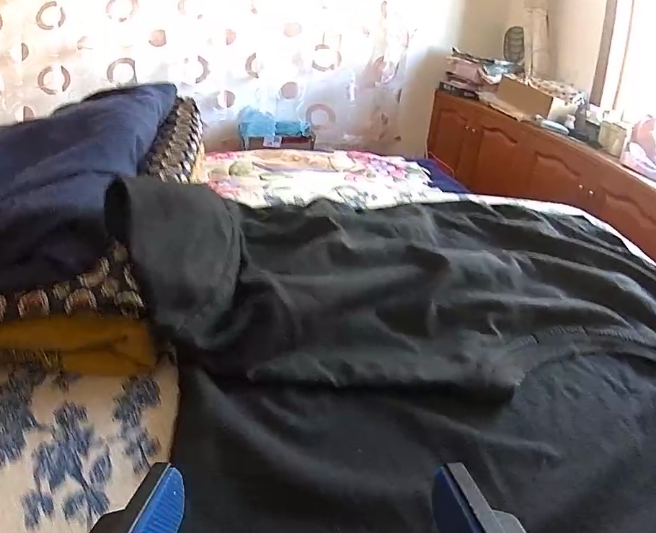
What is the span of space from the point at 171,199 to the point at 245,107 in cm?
190.4

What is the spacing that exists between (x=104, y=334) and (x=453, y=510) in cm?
16.7

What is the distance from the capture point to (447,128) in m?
2.169

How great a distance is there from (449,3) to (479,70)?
0.430 m

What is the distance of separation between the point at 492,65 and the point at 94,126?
2074 mm

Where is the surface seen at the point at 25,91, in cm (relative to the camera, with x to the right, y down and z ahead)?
(-126.1, -83.9, 150.8)

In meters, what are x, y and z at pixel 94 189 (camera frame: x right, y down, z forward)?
(-0.112, -0.042, 0.195)

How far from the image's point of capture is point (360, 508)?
0.497ft

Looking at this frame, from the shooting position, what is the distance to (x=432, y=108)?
2.232m

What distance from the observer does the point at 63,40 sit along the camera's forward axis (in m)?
1.479

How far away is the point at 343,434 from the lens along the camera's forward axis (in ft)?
0.600

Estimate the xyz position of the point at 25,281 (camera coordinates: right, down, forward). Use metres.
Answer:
(-0.136, 0.000, 0.169)

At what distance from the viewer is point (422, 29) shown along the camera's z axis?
199.0 centimetres

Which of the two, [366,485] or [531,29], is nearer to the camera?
[366,485]

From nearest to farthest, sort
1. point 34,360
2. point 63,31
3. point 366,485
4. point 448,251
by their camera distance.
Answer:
point 366,485 → point 34,360 → point 448,251 → point 63,31

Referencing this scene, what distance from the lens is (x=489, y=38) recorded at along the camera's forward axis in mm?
2106

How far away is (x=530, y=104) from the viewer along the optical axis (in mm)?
1696

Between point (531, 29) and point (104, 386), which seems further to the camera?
point (531, 29)

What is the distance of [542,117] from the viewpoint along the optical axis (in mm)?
1654

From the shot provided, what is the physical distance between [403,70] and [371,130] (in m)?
0.362

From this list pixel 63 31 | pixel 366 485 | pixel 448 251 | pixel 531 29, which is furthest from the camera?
pixel 531 29

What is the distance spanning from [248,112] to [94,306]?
6.355 feet

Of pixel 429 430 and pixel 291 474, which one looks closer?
pixel 291 474
